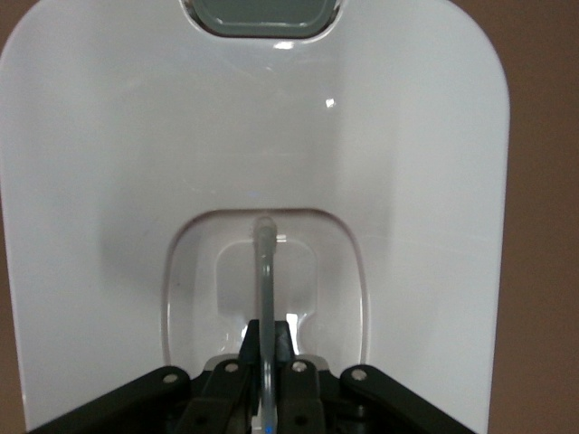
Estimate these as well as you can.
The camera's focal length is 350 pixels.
Q1. How far from the camera would you say the lid @ (118,181) is? Give it in cm.
A1. 16.4 cm.

Q2. is the camera less than 11 cm away from pixel (22,148)
Answer yes or no.
A2. No.

Q3. quick q: pixel (475,280) farther from cam than pixel (175,128)? Answer yes or no.
A3. Yes.

